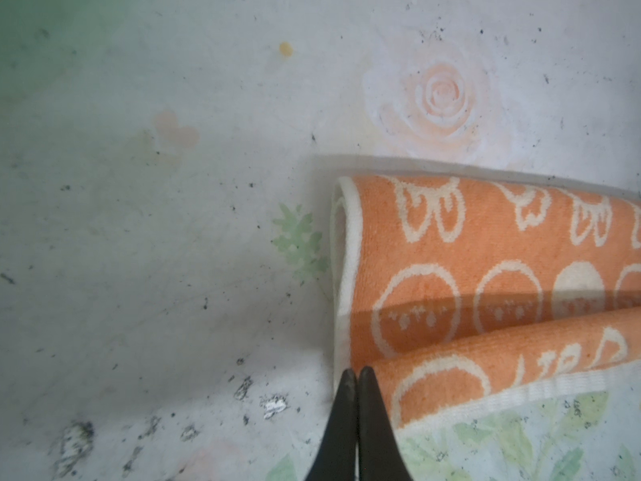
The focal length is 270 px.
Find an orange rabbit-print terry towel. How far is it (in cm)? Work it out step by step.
Location: (463, 261)
Opposite edges: (510, 183), (516, 402)
Size in pixels = √((516 - 510)² + (402 - 183)²) = 219 px
Actual size ≈ 11.6 cm
Distance from the camera = focal length × actual size / size in pixels = 270 × 11.6 / 219 = 14.3 cm
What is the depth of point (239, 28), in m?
0.12
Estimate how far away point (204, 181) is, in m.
0.11
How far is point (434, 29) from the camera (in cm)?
15.2
